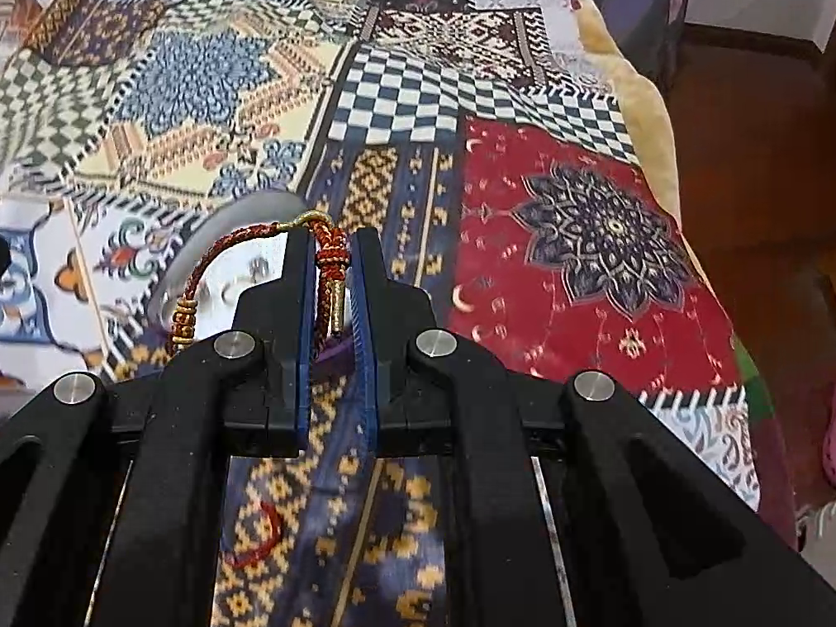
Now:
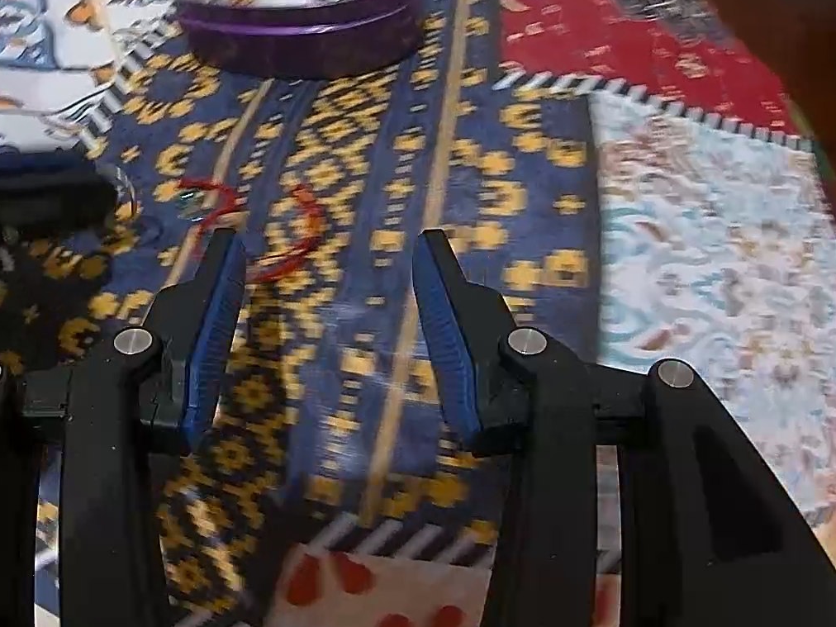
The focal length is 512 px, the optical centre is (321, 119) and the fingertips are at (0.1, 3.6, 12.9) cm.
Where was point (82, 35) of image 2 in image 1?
[71, 304]
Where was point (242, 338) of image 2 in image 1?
[217, 606]
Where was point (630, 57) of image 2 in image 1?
[572, 350]
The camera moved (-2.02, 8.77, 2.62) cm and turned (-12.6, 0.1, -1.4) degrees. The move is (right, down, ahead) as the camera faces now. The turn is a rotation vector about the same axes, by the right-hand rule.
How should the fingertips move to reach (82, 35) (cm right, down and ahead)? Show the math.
Same point in image 1: (71, 304)
Lens distortion: too large to triangulate
Depth ≈ 24.0 cm
Right of the camera ≈ -12.3 cm
Down from the camera ≈ -4.4 cm
Offset = (right, down, depth) − fingertips = (-12.3, -4.4, 24.0) − (0.1, 3.6, 12.9) = (-12.4, -8.0, 11.1) cm
Between the fingers? no
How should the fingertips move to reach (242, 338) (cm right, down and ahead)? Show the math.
Same point in image 1: (217, 606)
Lens distortion: too large to triangulate
Depth ≈ 13.1 cm
Right of the camera ≈ -2.2 cm
Down from the camera ≈ 6.0 cm
Offset = (right, down, depth) − fingertips = (-2.2, 6.0, 13.1) − (0.1, 3.6, 12.9) = (-2.3, 2.4, 0.2) cm
Between the fingers? no
